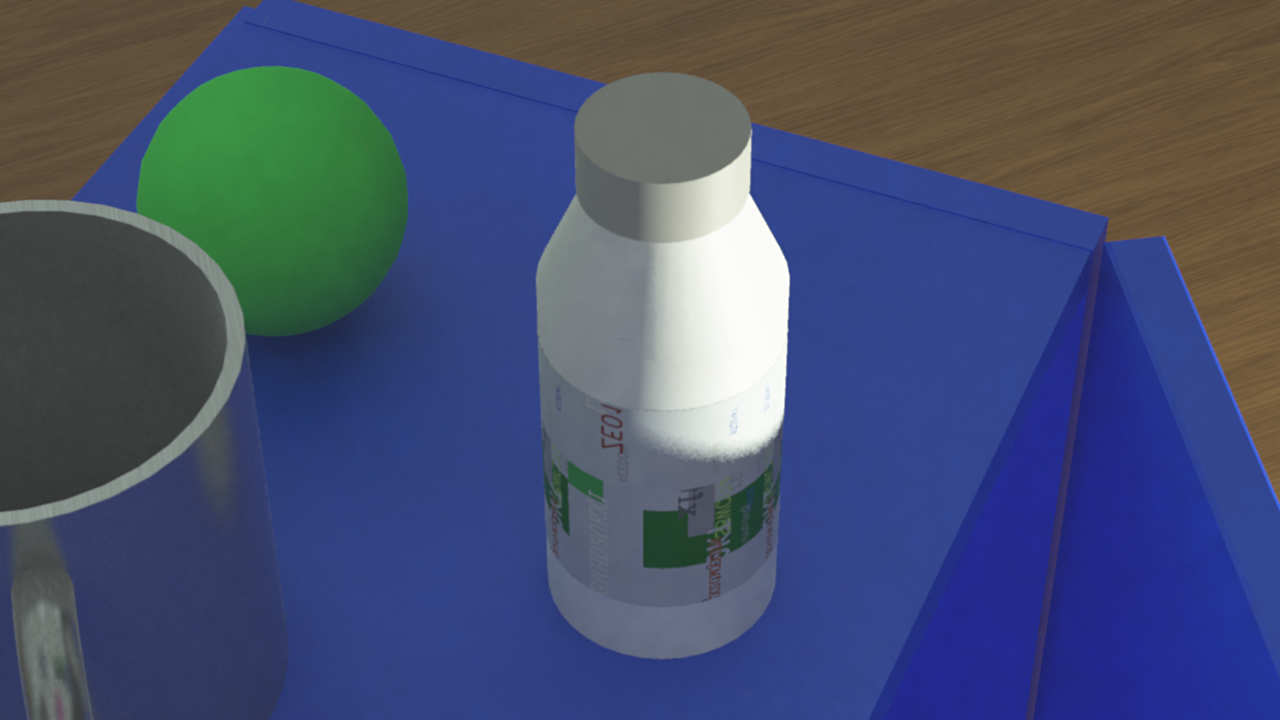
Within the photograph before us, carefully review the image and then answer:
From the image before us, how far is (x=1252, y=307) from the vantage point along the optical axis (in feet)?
4.787

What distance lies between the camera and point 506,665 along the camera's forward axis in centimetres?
52.9

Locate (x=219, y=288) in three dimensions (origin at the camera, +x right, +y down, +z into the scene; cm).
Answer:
(-7.4, -1.3, 48.5)

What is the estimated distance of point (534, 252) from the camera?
24.23 inches

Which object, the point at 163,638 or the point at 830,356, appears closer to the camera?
the point at 163,638

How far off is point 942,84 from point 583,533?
3.659 feet

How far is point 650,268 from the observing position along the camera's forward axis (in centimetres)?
47.1

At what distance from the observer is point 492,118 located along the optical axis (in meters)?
0.650

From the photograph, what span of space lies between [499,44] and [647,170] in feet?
3.865

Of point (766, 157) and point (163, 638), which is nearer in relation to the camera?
point (163, 638)

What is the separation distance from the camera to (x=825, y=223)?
62.2 cm

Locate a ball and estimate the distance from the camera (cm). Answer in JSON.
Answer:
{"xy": [281, 193], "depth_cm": 55.7}

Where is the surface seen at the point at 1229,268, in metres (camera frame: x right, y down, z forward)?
(0.315, -0.049, 1.481)

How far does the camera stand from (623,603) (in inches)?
20.52

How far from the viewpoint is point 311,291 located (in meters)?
0.567

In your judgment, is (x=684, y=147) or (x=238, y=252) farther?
(x=238, y=252)

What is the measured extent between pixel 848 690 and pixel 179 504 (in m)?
0.138

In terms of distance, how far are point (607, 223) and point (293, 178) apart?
11.0 cm
